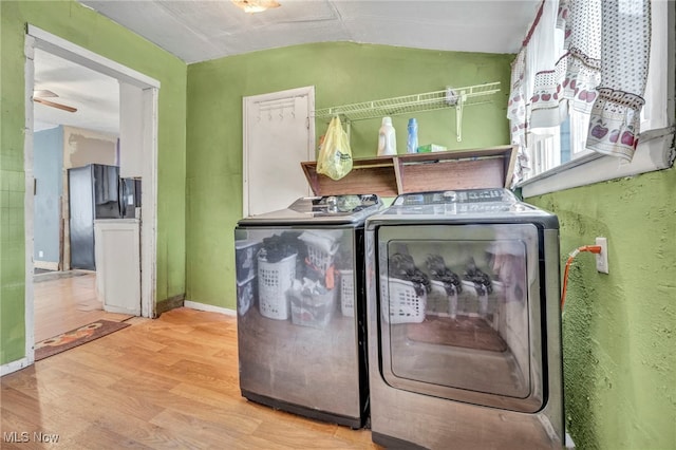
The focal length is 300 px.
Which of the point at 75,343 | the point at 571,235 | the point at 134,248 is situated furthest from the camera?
the point at 134,248

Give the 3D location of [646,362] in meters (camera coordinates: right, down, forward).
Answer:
(0.79, 0.35, 0.76)

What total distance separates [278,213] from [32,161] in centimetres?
169

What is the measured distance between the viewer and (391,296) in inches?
46.2

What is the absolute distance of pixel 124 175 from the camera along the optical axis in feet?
9.18

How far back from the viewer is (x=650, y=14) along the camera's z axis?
0.68 m

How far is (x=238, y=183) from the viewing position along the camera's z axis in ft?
9.20

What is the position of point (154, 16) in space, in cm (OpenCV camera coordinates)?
(-139, -159, 226)

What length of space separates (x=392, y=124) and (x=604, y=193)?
5.12 feet

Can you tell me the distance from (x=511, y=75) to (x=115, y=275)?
3689 mm

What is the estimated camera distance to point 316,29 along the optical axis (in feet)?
7.53

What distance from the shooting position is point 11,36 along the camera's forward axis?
178 cm

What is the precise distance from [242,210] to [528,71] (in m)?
2.37

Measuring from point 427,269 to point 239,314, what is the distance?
96 centimetres

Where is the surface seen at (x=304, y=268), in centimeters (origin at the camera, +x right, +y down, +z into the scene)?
(-15, 20, 135)

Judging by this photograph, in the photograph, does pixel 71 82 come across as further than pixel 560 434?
Yes

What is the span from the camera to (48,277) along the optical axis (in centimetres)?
451

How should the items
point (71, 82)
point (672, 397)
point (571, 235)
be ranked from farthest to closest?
point (71, 82) > point (571, 235) > point (672, 397)

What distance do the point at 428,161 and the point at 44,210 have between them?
21.6 feet

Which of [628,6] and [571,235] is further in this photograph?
[571,235]

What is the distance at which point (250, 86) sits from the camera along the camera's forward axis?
276 cm

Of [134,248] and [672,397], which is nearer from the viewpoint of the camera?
[672,397]

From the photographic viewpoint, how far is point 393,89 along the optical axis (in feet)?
7.51
